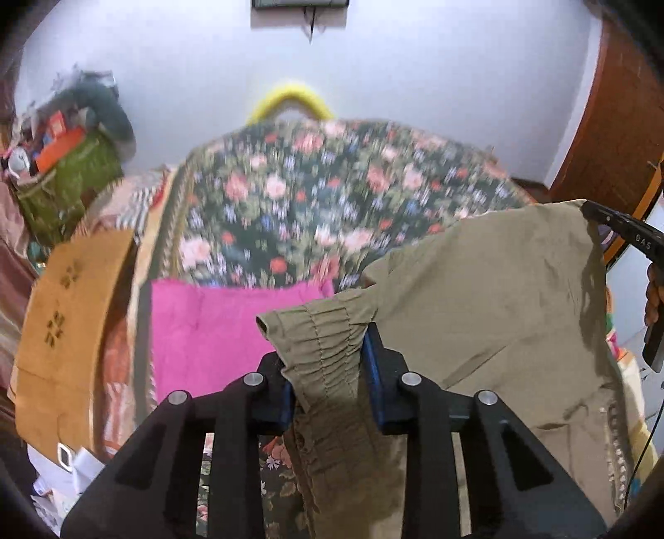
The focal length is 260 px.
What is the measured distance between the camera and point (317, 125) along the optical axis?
49.1 cm

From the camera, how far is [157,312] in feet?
0.875

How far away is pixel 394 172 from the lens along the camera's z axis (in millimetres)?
454

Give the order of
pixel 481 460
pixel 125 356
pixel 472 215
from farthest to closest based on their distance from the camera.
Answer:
pixel 472 215
pixel 125 356
pixel 481 460

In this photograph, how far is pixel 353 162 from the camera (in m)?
0.460

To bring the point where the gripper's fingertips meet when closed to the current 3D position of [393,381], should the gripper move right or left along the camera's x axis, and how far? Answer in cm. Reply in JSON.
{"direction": "right", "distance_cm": 2.1}

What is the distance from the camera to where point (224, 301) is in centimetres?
30.4

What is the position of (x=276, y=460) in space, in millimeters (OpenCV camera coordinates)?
(-50, 171, 175)

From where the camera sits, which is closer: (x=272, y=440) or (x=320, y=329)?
(x=320, y=329)

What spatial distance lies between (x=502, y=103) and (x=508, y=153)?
0.425 meters

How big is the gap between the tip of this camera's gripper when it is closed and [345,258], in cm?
24.6

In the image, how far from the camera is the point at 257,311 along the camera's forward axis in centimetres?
31.6

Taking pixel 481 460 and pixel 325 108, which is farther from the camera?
pixel 325 108

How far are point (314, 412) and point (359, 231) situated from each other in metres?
0.347

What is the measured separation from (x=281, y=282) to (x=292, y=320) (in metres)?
0.273

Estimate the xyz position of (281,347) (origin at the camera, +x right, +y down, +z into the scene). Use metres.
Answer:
(-0.019, 0.030, 0.091)

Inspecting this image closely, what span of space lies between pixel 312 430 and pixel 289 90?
49.71 inches

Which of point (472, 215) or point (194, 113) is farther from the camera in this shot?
point (194, 113)

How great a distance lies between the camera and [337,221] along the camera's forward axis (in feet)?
1.389

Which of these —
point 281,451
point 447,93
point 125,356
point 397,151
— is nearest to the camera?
point 281,451

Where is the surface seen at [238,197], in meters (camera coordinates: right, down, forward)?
(-0.160, -0.119, 0.400)

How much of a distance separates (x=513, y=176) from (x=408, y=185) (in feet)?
5.769

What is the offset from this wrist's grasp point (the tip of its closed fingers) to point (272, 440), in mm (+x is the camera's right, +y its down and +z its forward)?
(-55, 124, 59)

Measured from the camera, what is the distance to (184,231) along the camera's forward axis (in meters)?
0.352

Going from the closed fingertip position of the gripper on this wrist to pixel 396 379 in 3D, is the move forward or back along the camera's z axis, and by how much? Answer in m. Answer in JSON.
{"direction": "back", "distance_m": 0.051}

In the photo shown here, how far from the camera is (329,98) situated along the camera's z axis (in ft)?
3.384

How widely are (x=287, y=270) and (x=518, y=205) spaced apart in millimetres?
446
